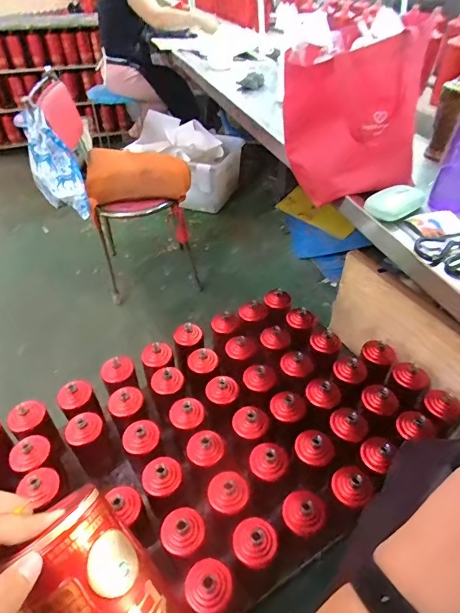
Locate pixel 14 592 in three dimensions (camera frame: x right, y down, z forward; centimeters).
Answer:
(-12.6, 16.7, 23.0)

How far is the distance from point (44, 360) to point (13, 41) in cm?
191.8

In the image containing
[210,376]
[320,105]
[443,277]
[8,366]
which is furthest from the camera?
[8,366]

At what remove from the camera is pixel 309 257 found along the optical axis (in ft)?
6.366

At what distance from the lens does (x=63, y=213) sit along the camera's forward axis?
1.927m

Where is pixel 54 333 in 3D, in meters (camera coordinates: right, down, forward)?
(-0.595, 0.091, 1.338)

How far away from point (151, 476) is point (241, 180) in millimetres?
1742

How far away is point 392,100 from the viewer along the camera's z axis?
0.662m

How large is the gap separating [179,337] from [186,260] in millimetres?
1027

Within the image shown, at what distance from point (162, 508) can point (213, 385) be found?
32.8 cm

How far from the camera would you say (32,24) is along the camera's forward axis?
6.916 ft

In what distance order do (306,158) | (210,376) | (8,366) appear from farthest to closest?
(8,366)
(210,376)
(306,158)

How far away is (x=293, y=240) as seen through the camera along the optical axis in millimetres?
2008

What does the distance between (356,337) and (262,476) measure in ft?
2.065

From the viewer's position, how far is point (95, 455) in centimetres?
100.6

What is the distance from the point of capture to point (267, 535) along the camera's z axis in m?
0.726

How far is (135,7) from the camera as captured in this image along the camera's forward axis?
1.902m

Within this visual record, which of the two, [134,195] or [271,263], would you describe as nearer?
[134,195]

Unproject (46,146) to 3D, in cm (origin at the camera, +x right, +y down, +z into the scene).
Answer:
(-50.8, -44.3, 109.2)

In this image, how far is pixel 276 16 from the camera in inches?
82.23

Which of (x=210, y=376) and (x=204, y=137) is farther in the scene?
(x=204, y=137)

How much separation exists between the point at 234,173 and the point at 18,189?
1166mm
